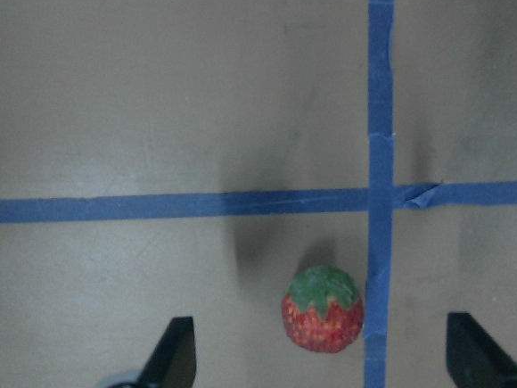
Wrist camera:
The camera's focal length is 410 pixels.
The scene depth at the strawberry is 15.0 cm.
In my own camera frame, to point at the strawberry I have to go up.
